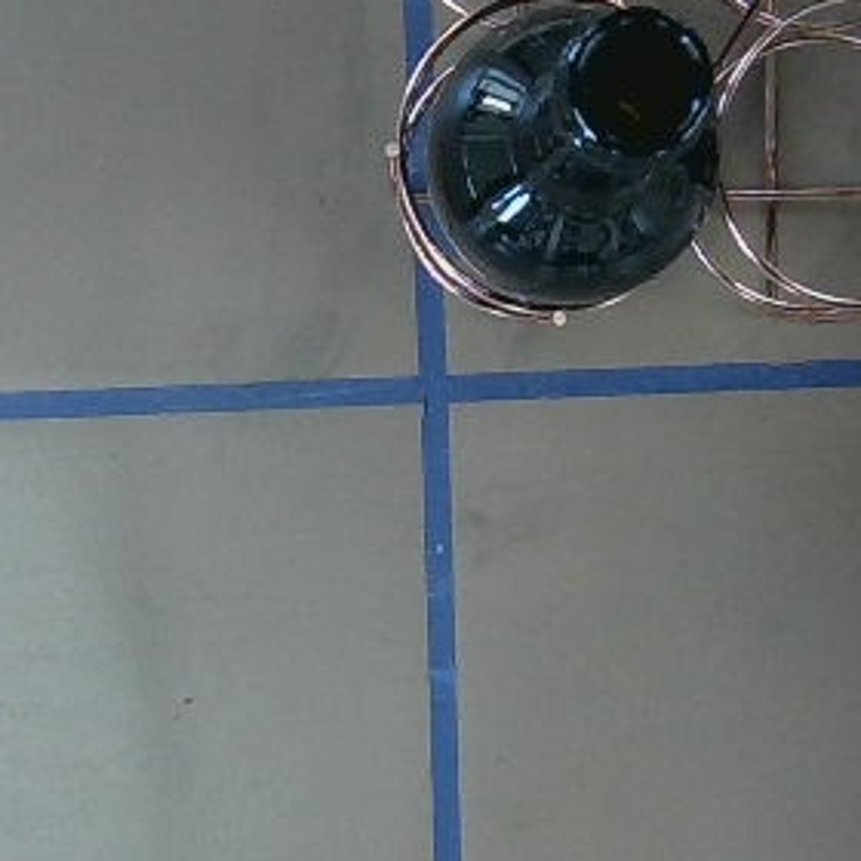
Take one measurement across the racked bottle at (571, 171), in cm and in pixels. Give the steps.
Real size ≈ 7.0 cm
Endpoints: (564, 7), (578, 305)
Apparent size = √((578 - 564)² + (305 - 7)²) = 298 px
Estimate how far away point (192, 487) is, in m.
0.508
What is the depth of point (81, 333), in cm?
50.2
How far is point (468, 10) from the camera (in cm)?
49.1
